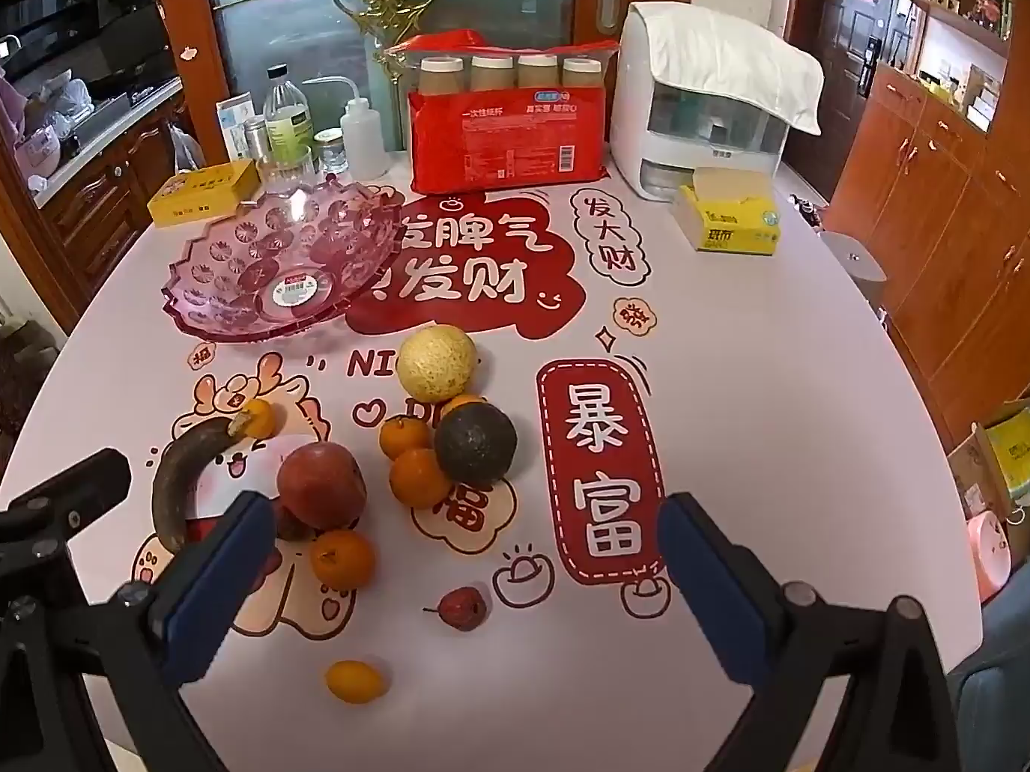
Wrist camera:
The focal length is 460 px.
- Which object, the bottle located at 286,111 or the dark avocado located at 473,439, has more distance to the camera?
- Of the two, the bottle located at 286,111 and the dark avocado located at 473,439, the farther is the bottle.
- closest to cam between the yellow box located at 207,192 and the blotched yellow fruit located at 436,358?
- In this photo, of the yellow box located at 207,192 and the blotched yellow fruit located at 436,358, the one closer to the camera is the blotched yellow fruit.
- 37 millimetres of clearance, enough for the dark avocado located at 473,439?
- No.
